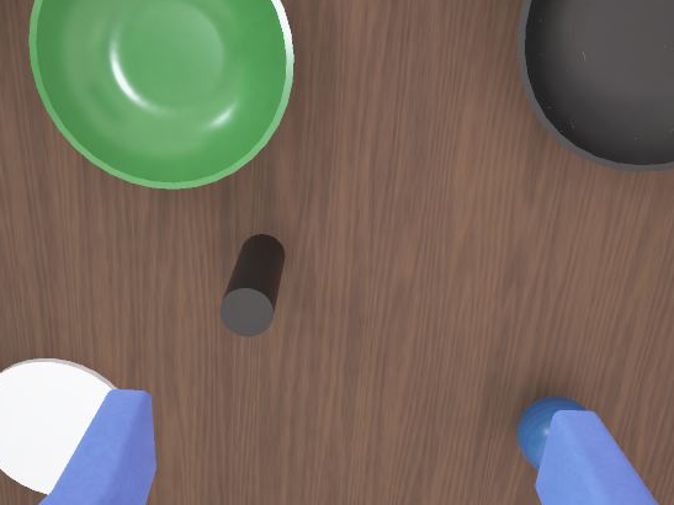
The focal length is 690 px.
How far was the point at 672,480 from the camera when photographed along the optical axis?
393mm

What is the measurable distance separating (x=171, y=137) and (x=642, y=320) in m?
0.249

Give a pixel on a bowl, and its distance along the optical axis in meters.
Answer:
(162,52), 0.305 meters

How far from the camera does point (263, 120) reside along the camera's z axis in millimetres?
299

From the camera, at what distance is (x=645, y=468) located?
1.281ft

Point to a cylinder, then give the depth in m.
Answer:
(254, 286), 0.284 m

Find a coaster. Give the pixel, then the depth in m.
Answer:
[38, 418], 0.377 m

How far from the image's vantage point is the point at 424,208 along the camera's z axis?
0.335m

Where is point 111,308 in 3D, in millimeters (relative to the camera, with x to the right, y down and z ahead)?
(-118, 29, 356)

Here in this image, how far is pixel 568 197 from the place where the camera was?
333 millimetres

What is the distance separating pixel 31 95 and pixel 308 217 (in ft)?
0.466

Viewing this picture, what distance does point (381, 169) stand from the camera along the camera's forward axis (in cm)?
32.8

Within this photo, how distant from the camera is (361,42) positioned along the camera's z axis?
1.007 ft

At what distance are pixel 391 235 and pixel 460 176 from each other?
0.043 metres

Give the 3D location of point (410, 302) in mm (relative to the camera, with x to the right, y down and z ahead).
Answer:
(37, 25, 354)

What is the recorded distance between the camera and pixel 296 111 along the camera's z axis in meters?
0.318
